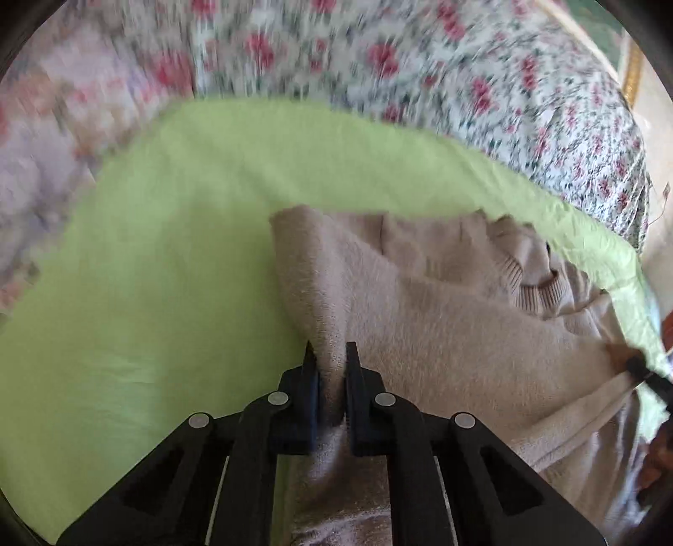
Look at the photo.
The spot at 147,343 or the spot at 136,123: which one is nearer the camera? Answer in JSON.
Answer: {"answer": "spot at 147,343"}
Is the camera more than 8 cm away from the spot at 496,274? Answer in JSON.
Answer: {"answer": true}
From the camera, how far is the spot at 184,382, in cm? Answer in JSON.
Answer: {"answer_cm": 11.7}
